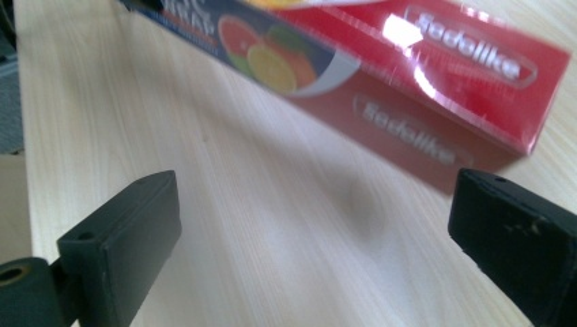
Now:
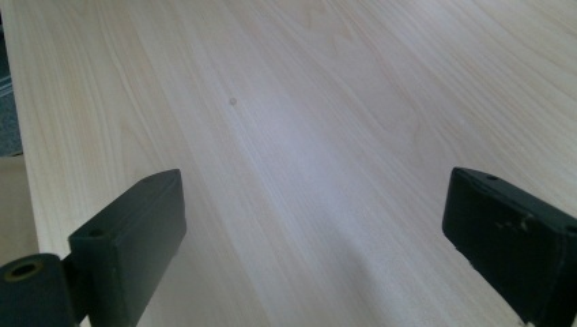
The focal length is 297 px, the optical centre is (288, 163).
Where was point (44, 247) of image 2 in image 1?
[36, 250]
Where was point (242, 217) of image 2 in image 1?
[199, 242]
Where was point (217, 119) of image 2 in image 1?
[190, 153]
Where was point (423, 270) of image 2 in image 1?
[335, 302]
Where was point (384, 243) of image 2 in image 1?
[308, 276]
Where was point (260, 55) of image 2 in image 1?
[235, 97]
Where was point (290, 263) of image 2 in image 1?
[231, 285]
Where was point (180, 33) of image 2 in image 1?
[169, 68]
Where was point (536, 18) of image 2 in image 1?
hidden
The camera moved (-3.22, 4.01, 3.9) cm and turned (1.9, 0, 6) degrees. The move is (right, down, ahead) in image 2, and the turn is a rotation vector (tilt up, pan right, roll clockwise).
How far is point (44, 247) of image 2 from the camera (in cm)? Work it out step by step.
In image 1: (36, 250)
Lens distortion: small
Corrected for the turn = (36, 250) rotated by (-1.9, 0, -6) degrees = (44, 287)
Parallax in y = 287 − 247 = 40 px
Pixels from centre = 287 − 163 = 124 px
Depth = (focal length × move down − pixels from centre × move ahead) / parallax = (297 × 4.01 − 124 × 3.9) / 40 = (1190.97 − 483.6) / 40 = 707.37 / 40 = 17.7 cm
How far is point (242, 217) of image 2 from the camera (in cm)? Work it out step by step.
In image 1: (199, 242)
Lens distortion: small
Corrected for the turn = (199, 242) rotated by (-1.9, 0, -6) degrees = (207, 262)
Parallax in y = 262 − 217 = 45 px
Pixels from centre = 262 − 163 = 99 px
Depth = (focal length × move down − pixels from centre × move ahead) / parallax = (297 × 4.01 − 99 × 3.9) / 45 = (1190.97 − 386.1) / 45 = 804.87 / 45 = 17.9 cm
